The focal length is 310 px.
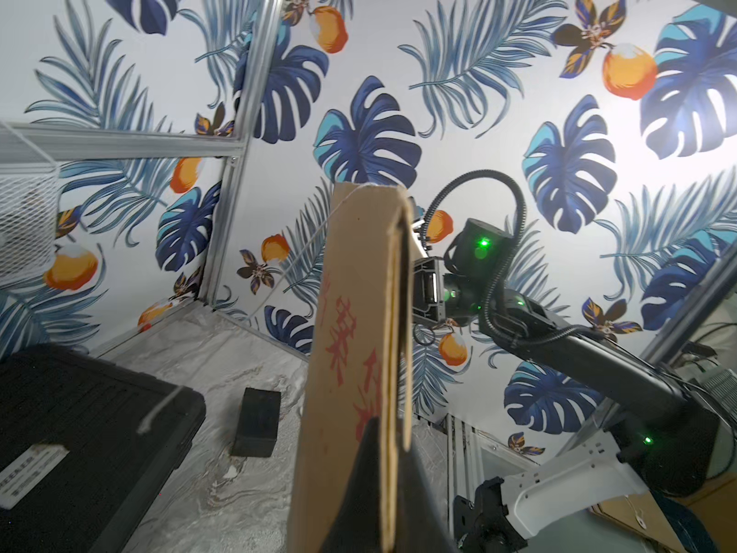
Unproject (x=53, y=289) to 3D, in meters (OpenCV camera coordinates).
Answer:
(-0.498, 0.019, 0.531)

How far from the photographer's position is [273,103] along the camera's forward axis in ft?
2.316

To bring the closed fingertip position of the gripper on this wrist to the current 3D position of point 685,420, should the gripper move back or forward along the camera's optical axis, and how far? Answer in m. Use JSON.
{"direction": "forward", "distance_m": 0.275}

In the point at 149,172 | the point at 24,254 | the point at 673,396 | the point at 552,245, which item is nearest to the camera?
the point at 24,254

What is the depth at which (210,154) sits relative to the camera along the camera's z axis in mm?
657

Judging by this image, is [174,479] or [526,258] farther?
[526,258]

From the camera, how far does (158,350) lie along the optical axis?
2.267ft

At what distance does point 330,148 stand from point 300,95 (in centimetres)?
12.4

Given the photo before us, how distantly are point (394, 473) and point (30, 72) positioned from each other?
55.5 cm

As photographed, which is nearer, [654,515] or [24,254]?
[24,254]

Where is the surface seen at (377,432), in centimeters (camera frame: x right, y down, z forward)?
(0.3, 4.0, 8.7)

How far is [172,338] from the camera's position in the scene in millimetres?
729

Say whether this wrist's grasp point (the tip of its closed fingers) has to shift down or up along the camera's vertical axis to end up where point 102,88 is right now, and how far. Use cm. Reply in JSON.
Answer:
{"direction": "up", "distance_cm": 29.0}

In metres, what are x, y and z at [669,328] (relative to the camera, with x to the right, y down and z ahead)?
(0.630, 0.103, 0.607)

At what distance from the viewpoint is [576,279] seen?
2.097 feet

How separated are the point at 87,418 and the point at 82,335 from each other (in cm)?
23.1

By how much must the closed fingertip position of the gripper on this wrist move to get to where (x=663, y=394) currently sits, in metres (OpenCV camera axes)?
(0.368, 0.095, 0.276)

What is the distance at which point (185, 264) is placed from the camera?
81.0 centimetres

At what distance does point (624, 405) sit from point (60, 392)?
778 mm

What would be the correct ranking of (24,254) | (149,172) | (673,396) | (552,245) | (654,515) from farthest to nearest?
1. (654,515)
2. (552,245)
3. (149,172)
4. (673,396)
5. (24,254)

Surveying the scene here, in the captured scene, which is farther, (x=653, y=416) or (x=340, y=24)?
(x=340, y=24)

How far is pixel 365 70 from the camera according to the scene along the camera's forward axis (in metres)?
0.631

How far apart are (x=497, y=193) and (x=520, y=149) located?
0.092 m

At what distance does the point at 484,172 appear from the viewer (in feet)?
2.048

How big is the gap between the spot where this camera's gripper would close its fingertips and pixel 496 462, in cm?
82.8

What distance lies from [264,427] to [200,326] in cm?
32.8

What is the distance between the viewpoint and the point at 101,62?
427 mm
